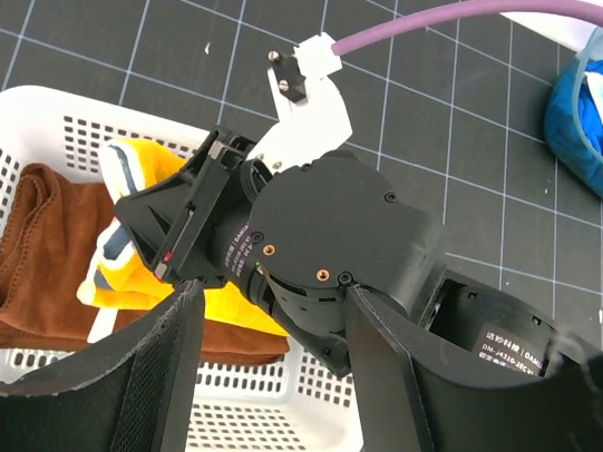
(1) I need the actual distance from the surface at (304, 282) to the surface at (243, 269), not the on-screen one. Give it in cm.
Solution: 9.2 centimetres
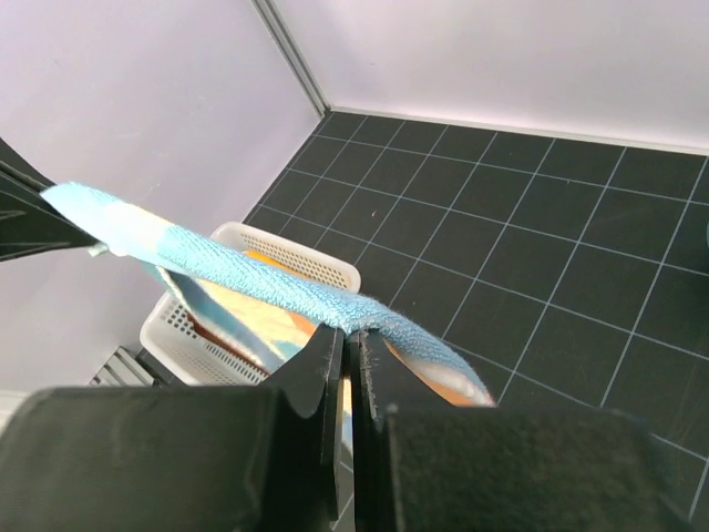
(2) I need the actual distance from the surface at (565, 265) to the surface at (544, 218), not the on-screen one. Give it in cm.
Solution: 8.8 centimetres
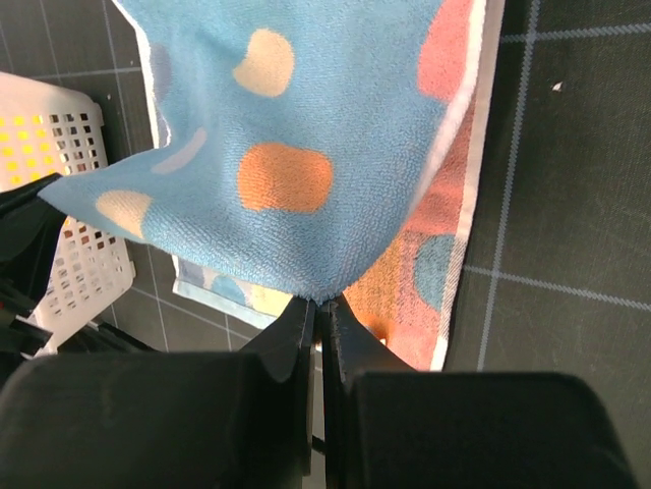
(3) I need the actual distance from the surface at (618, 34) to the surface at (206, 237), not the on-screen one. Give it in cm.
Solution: 17.4 centimetres
